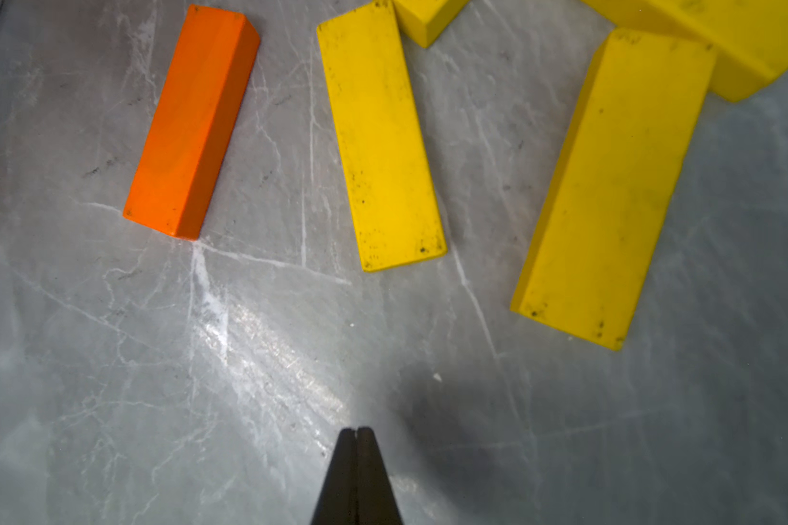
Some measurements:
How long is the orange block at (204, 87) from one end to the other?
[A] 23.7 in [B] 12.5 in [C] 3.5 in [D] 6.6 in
[C]
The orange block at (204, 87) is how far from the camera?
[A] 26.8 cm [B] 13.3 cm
[B]
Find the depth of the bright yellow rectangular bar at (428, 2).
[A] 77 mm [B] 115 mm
[B]
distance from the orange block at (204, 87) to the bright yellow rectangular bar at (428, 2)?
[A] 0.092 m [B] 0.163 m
[A]
